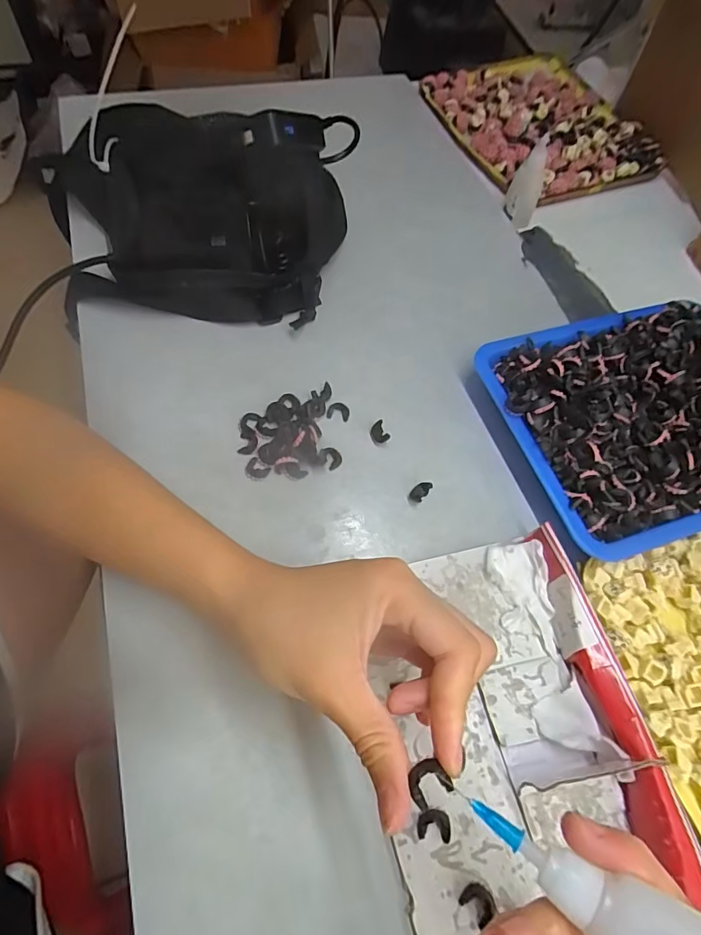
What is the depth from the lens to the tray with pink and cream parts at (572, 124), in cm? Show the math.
Edges: (420, 82), (663, 167)
True span across the view ≈ 29.4 cm
Apparent span = sqrt((663 - 420)^2 + (167 - 82)^2) = 257 px
Focal length ≈ 480 px
Depth = focal length * true span / apparent span = 480 * 29.4 / 257 = 54.9 cm
